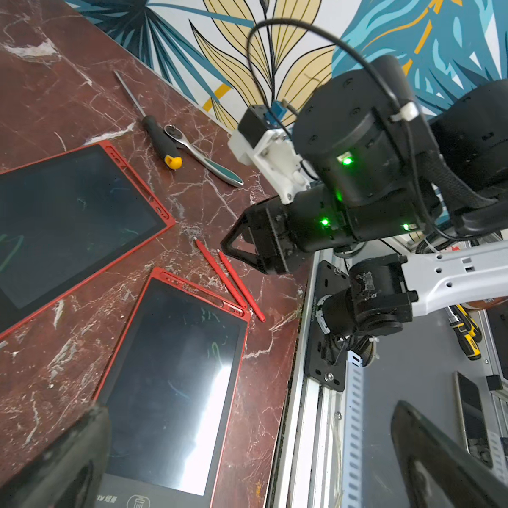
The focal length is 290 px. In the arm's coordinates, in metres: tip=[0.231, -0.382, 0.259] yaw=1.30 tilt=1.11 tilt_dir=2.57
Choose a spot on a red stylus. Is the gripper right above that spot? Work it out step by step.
Red stylus: pixel (230, 269)
Spot straight below the gripper: (121, 431)
Gap right in the image ≈ 0.106 m
Gap up in the image ≈ 0.191 m
Image right, in the arm's axes = (cos(yaw), sin(yaw)) = (cos(1.30), sin(1.30)) = (0.267, 0.964)
Image up, in the arm's axes = (-sin(yaw), cos(yaw)) = (-0.964, 0.267)
Move = gap right × image right + gap up × image up = 0.106 × (0.267, 0.964) + 0.191 × (-0.964, 0.267) = (-0.156, 0.153) m
Target = tip + move = (0.231, -0.382) + (-0.156, 0.153) = (0.075, -0.229) m
Distance to move = √((-0.156)² + 0.153²) = 0.219 m
Lined up (within 0.02 m)? 0.219 ≥ 0.02, so no
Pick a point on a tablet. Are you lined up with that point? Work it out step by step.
Tablet: pixel (18, 235)
Spot straight below the gripper: (121, 431)
Gap right in the image ≈ -0.137 m
Gap up in the image ≈ 0.161 m
Image right, in the arm's axes = (cos(yaw), sin(yaw)) = (cos(1.30), sin(1.30)) = (0.267, 0.964)
Image up, in the arm's axes = (-sin(yaw), cos(yaw)) = (-0.964, 0.267)
Move = gap right × image right + gap up × image up = -0.137 × (0.267, 0.964) + 0.161 × (-0.964, 0.267) = (-0.192, -0.089) m
Target = tip + move = (0.231, -0.382) + (-0.192, -0.089) = (0.039, -0.471) m
Distance to move = √((-0.192)² + (-0.089)²) = 0.212 m
Lined up (within 0.02 m)? 0.212 ≥ 0.02, so no
